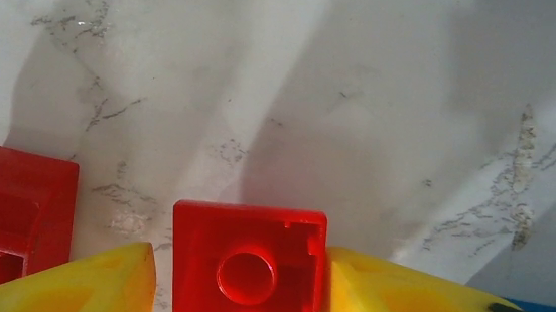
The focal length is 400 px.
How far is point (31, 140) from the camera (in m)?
0.11
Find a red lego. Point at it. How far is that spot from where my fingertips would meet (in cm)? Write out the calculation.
Where the fingertips would meet: pixel (237, 265), depth ≈ 9.3 cm
Red lego: pixel (249, 263), depth ≈ 8.4 cm
Forward = object depth - fingertip depth = 8.4 - 9.3 = -0.9 cm
Right of the fingertips ≈ 0.3 cm
Down from the fingertips ≈ -0.4 cm
Distance = √(forward² + right² + down²) = √((-0.9)² + 0.3² + (-0.4)²) = 1.0 cm
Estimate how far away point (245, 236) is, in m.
0.08
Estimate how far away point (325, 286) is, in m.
0.09
